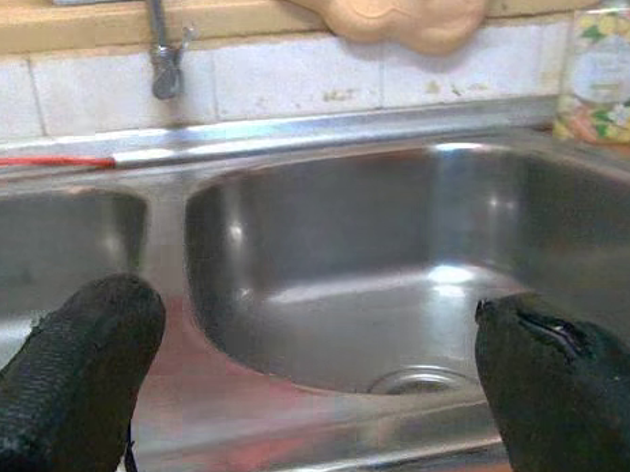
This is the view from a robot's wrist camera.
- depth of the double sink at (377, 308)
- 55.3 cm
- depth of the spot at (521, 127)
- 61.8 cm
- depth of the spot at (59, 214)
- 49.5 cm
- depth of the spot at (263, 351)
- 48.7 cm
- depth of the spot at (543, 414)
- 7.9 cm
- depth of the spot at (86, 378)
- 6.7 cm
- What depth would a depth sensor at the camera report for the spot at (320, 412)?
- 18.8 cm
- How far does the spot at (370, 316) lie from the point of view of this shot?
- 54.3 cm
